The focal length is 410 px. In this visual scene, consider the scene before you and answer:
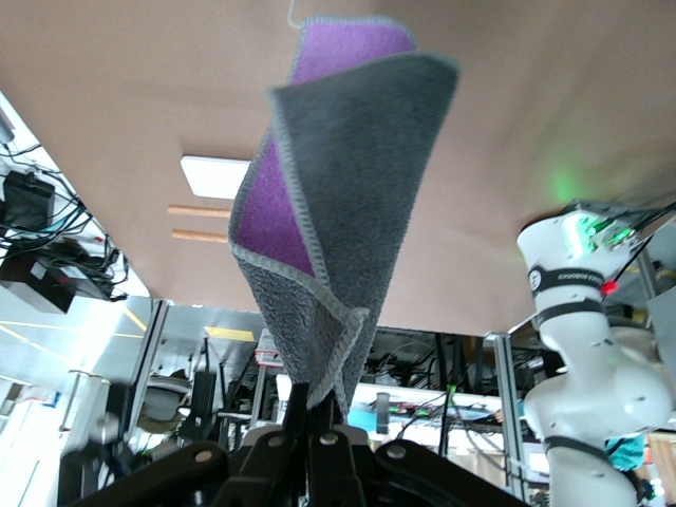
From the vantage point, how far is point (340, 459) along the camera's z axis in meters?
0.104

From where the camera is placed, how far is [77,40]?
0.548 meters

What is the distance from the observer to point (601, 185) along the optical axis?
2.283 feet

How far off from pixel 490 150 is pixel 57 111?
0.705 m

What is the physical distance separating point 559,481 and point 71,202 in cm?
106.6

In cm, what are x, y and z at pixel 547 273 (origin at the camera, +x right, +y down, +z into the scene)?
(38.4, 3.3, 75.5)

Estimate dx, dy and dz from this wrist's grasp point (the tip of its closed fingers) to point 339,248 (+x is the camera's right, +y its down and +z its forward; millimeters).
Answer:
(10, -62, 8)

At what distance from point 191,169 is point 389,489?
0.729 metres

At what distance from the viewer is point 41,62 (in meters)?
0.583

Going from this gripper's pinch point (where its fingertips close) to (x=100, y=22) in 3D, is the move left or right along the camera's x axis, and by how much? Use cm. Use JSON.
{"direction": "left", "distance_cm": 29.9}

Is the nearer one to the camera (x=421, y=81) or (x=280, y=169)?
(x=280, y=169)

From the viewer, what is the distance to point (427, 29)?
492mm

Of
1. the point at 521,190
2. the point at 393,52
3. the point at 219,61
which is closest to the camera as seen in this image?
the point at 393,52

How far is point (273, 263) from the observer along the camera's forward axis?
0.165 m

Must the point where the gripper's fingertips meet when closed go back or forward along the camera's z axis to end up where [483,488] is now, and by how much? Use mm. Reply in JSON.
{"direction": "back", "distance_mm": 70}

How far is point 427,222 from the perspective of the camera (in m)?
0.833

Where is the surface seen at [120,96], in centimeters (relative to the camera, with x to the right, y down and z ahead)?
(-33.8, -24.4, 62.3)

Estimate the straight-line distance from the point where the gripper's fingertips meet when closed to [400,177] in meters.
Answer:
0.107

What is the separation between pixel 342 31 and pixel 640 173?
64.3 centimetres

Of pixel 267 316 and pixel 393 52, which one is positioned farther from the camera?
pixel 393 52

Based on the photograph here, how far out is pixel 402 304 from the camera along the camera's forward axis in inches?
46.87

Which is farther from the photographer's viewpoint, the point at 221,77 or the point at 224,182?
the point at 224,182

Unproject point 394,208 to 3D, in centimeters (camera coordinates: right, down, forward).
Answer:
(2.4, -2.1, 18.5)

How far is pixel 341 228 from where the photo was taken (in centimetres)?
17.5

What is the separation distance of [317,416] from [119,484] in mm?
58

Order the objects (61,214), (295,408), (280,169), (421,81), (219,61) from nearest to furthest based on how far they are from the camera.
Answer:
(295,408) → (280,169) → (421,81) → (219,61) → (61,214)

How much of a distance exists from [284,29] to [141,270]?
866 mm
